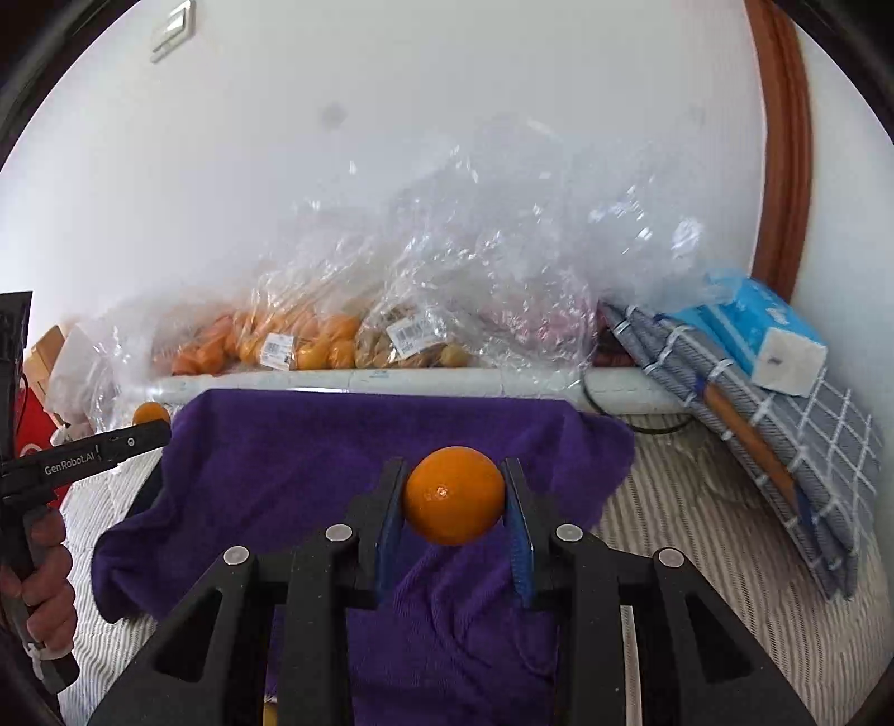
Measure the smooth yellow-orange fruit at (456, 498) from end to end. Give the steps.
True span ≈ 3.0 cm
Edge pixels: (420, 462), (488, 530)
Span in the image = √((488 - 420)² + (530 - 462)²) = 96 px
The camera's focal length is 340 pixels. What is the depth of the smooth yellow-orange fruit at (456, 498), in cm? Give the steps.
Depth = focal length · true span / span in the image = 340 · 3.0 / 96 = 10.6 cm
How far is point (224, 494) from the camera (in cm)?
21.9
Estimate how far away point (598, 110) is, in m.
0.261
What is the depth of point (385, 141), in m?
0.298
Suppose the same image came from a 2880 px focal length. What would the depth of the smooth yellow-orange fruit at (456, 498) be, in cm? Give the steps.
Depth = focal length · true span / span in the image = 2880 · 3.0 / 96 = 90.0 cm
